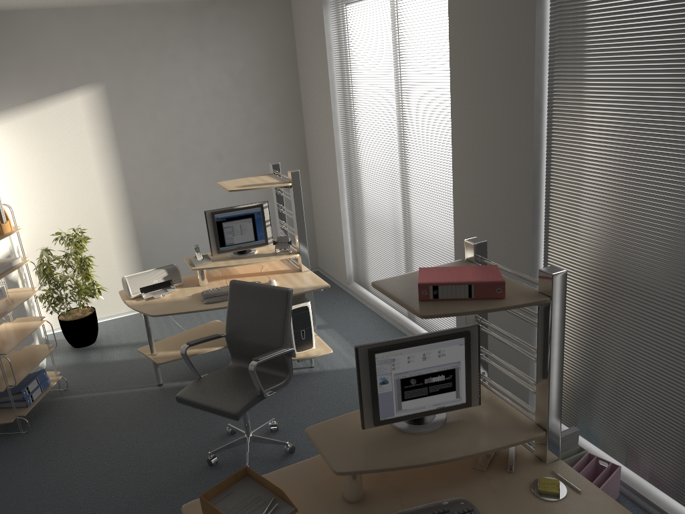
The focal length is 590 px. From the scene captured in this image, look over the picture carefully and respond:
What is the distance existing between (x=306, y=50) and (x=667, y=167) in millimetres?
4171

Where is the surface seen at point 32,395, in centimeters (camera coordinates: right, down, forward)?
(-231, 103, 442)

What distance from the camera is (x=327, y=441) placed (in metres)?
2.44

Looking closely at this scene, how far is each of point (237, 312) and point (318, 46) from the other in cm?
308

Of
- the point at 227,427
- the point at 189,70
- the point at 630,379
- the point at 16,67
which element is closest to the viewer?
the point at 630,379

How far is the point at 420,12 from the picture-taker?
172 inches

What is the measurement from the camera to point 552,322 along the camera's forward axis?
223 cm

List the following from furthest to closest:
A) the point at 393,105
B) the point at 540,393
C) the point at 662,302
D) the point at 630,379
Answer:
the point at 393,105 > the point at 630,379 > the point at 662,302 > the point at 540,393

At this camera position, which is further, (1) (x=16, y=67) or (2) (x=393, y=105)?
(1) (x=16, y=67)

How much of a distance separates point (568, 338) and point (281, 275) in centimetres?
228

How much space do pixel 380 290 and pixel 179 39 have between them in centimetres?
438

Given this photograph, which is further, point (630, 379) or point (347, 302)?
point (347, 302)

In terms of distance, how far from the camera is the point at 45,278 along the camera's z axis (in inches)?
229

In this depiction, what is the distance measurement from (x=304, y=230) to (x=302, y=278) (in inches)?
15.1

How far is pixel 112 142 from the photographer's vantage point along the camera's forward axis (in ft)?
18.8

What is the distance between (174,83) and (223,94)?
1.59ft

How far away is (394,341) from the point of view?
7.65 feet

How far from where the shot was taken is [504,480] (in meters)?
2.36

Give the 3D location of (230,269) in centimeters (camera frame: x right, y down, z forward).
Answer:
(-96, 11, 508)

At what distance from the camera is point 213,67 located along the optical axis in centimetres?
596

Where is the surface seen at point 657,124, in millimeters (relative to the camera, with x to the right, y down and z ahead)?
(1427, -598, 2684)

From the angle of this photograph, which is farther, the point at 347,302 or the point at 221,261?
the point at 347,302

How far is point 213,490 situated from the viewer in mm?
2301
